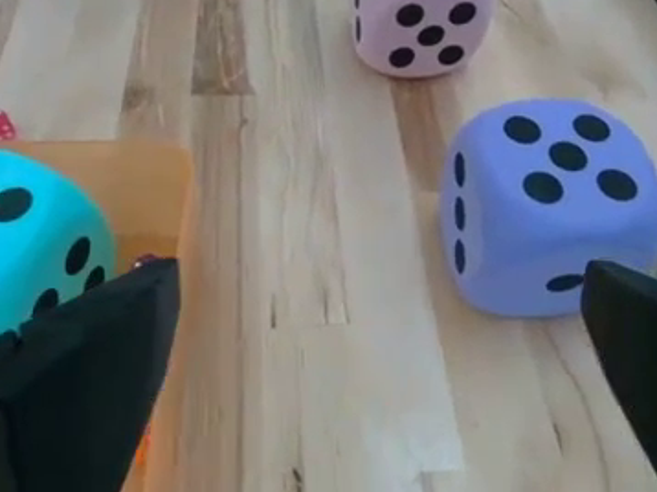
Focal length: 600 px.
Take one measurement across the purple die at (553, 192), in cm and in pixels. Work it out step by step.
Real span ≈ 10.7 cm
Edge pixels: (553, 98), (553, 316)
Apparent span = 316 - 98 = 218 px
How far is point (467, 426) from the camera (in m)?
0.270
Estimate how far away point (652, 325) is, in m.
0.086
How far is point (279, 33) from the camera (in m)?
0.431
